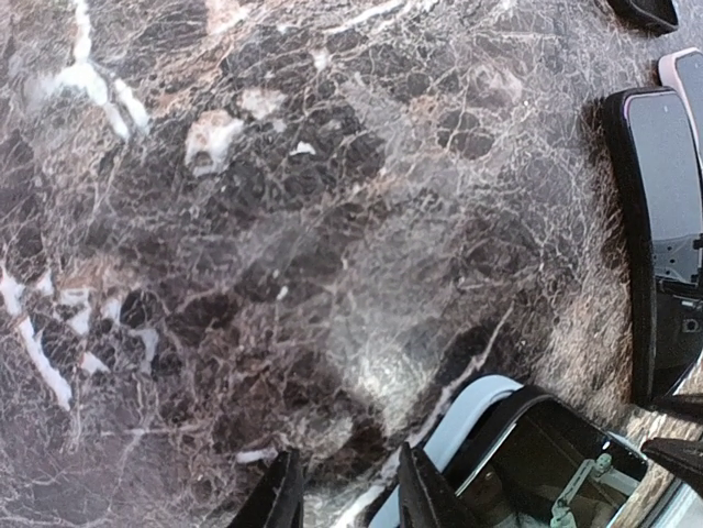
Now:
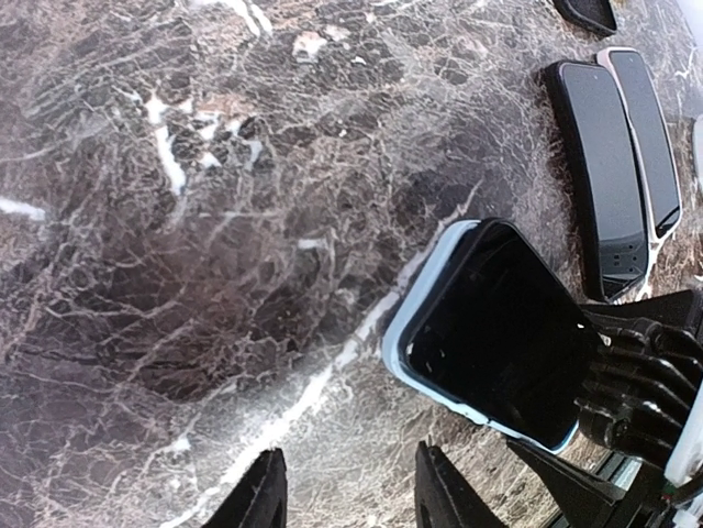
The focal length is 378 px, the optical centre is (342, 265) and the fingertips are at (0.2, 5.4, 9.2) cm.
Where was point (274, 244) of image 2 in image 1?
[204, 462]
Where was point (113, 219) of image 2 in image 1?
[11, 435]
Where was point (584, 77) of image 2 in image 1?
[653, 112]
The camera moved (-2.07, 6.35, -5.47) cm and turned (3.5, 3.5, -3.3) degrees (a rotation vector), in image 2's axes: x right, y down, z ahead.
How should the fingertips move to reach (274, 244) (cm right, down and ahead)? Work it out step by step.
In image 1: (204, 462)
Lens distortion: too large to triangulate
Depth by eye ≈ 13.7 cm
Right of the camera = (x − centre x) × depth ÷ focal length = (274 − 342) × 13.7 ÷ 378 = -2.5 cm
Down from the camera = (y − centre y) × depth ÷ focal length = (244 − 265) × 13.7 ÷ 378 = -0.8 cm
Offset = (right, down, depth) − fingertips = (-2.5, -0.8, 13.7) − (0.2, 5.4, 9.2) = (-2.7, -6.2, 4.5) cm
Would closing now pinch that exact spot? no
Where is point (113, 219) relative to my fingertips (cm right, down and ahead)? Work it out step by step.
In image 1: (11, 435)
Lens distortion: too large to triangulate
Depth by eye ≈ 11.7 cm
Right of the camera ≈ -8.1 cm
Down from the camera ≈ -1.6 cm
Offset = (right, down, depth) − fingertips = (-8.1, -1.6, 11.7) − (0.2, 5.4, 9.2) = (-8.3, -7.0, 2.5) cm
Would closing now pinch that exact spot? no
